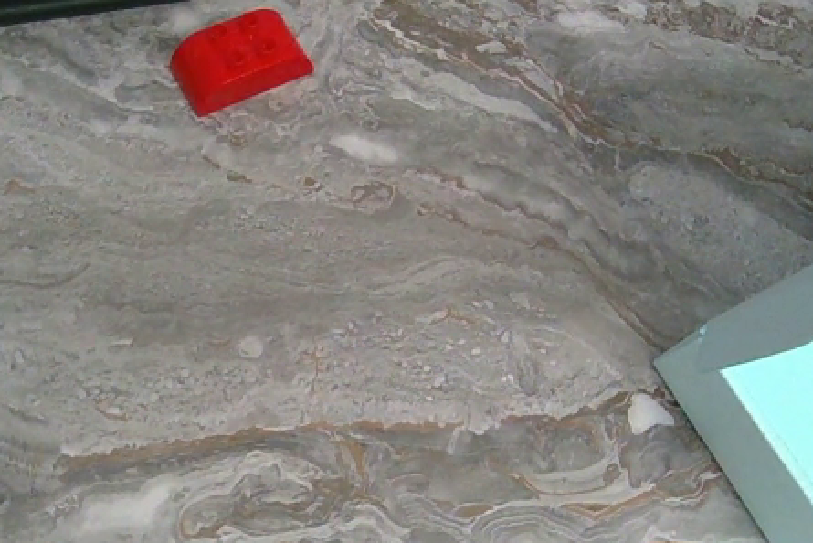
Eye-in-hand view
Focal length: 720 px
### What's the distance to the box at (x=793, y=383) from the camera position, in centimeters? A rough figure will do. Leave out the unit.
33

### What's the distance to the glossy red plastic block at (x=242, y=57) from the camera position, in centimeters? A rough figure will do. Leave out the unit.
33

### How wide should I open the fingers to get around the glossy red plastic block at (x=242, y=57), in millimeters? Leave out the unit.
36

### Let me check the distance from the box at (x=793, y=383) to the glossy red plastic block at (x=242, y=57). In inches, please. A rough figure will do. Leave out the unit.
12

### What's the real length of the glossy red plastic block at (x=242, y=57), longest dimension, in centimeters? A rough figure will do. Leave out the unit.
6

